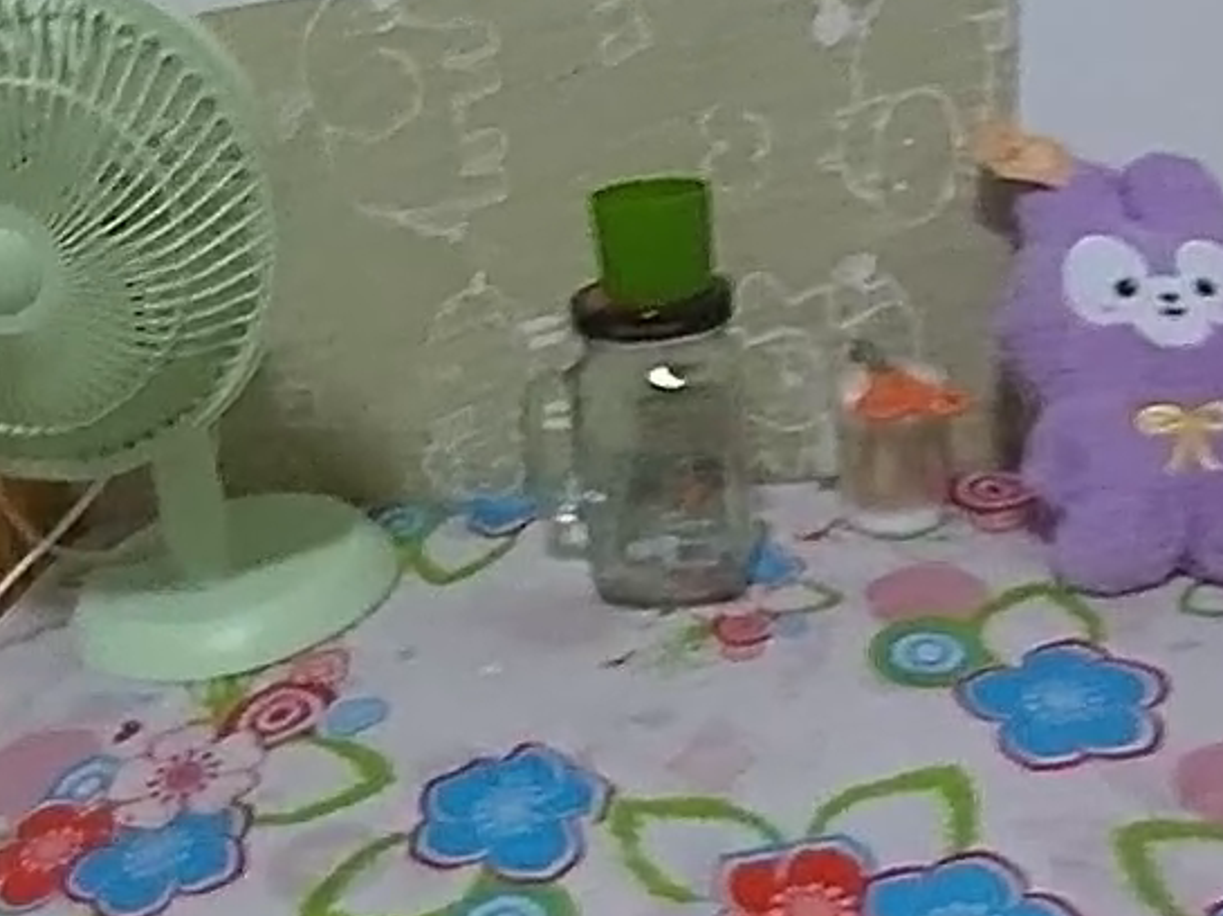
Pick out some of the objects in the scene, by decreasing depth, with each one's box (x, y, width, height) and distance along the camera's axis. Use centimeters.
- small glass jar: [837, 355, 130, 182], 63.9 cm
- small glass jar: [523, 281, 235, 327], 59.6 cm

